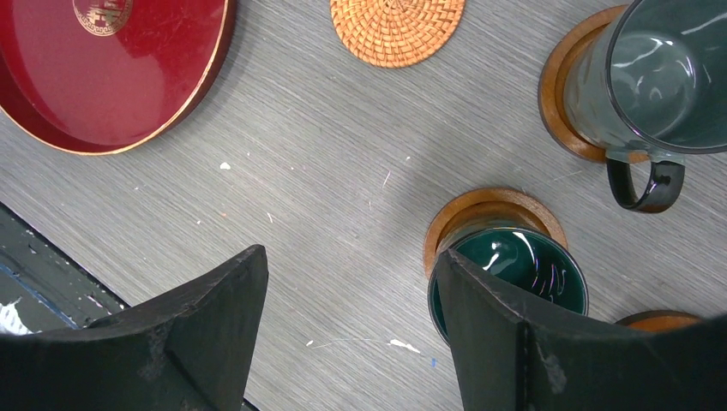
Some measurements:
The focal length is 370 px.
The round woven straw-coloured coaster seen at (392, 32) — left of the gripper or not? No
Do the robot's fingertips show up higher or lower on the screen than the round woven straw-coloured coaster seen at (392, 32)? Lower
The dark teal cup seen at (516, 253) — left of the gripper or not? No
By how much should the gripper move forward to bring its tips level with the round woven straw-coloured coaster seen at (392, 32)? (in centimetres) Approximately 21.6 cm
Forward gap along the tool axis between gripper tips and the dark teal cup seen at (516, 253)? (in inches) Approximately 2.7 in
